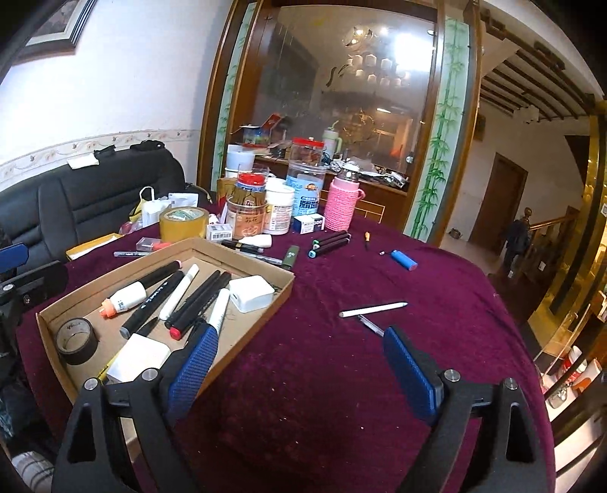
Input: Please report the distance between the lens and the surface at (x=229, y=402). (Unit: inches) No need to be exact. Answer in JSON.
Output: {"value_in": 7}
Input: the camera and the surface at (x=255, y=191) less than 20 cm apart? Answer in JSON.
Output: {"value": false}
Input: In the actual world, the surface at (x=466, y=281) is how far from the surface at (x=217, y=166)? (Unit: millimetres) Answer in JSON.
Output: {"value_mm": 1754}
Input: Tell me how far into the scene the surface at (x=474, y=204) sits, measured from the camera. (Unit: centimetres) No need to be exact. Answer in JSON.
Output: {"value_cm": 356}
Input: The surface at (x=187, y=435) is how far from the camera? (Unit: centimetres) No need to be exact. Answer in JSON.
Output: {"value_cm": 14}
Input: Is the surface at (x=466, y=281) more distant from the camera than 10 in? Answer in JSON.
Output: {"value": true}
